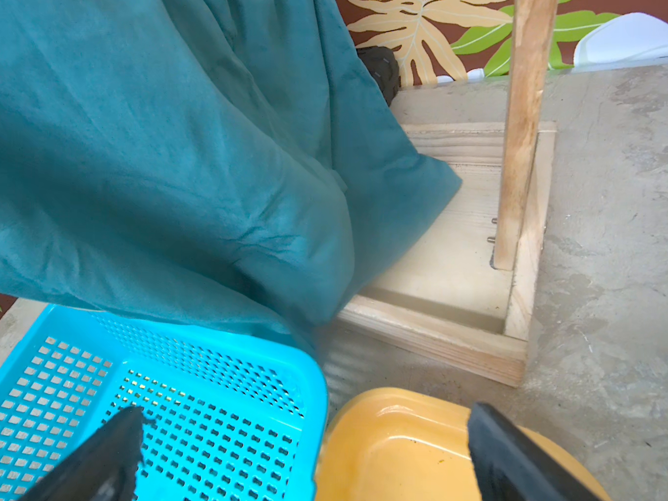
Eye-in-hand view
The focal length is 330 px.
Operator: Which way should I jog the tool to line it up with the yellow tray near (395,452), left or right?
[A] left [B] right
Robot: [B]
Operator: gripper to the blue basket near (191,400): go left or go right?
[A] right [B] left
Robot: [B]
Operator: How far away from the viewer does the yellow tray near (395,452) sit?
[A] 43.1 cm [B] 15.6 cm [C] 25.9 cm [D] 9.4 cm
Robot: [C]
Operator: Along the gripper's forward direction, how far do the fingertips have left to the blue basket near (191,400)?
[A] 5.5 cm [B] 18.4 cm [C] 10.0 cm [D] 3.0 cm
Robot: [B]
Operator: How much up or down, in tool terms, separates the jaws' aim from the yellow tray near (395,452)?
[A] down 17.0 cm [B] up 17.0 cm
Robot: [A]
